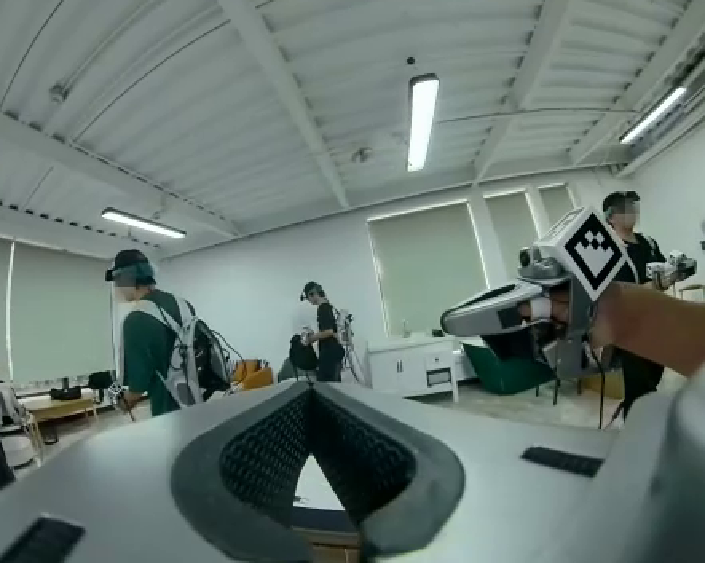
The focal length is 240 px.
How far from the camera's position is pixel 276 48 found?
1.074 meters

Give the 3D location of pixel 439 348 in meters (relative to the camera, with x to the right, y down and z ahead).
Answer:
(1.102, 0.847, 2.975)

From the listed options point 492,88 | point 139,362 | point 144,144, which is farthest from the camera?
point 492,88

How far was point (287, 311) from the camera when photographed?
3.825 meters

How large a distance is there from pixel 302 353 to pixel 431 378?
1.659 m

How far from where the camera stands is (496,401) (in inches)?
103.82

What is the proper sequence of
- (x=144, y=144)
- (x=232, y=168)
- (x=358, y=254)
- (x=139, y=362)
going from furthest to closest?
(x=358, y=254) → (x=232, y=168) → (x=144, y=144) → (x=139, y=362)

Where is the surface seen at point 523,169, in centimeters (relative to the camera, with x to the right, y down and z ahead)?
(279.4, -171.4, 327.2)

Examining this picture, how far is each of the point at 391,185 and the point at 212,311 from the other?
3.821 metres

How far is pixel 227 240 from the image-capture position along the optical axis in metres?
3.967

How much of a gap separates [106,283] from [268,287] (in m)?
3.119

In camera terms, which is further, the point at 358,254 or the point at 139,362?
the point at 358,254

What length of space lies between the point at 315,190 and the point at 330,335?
79.98 inches

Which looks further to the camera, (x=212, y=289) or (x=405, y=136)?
(x=212, y=289)

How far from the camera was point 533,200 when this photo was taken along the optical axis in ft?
11.576

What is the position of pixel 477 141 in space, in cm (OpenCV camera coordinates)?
(165.0, -175.1, 266.6)

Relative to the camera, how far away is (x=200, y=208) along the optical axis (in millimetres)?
2954

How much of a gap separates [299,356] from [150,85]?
303.7 centimetres

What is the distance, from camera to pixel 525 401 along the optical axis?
2.433 metres

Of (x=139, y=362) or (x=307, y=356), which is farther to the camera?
(x=307, y=356)

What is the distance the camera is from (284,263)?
3881 millimetres

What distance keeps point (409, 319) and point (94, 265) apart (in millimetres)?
5470

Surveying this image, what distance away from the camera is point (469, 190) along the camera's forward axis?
3.647 metres
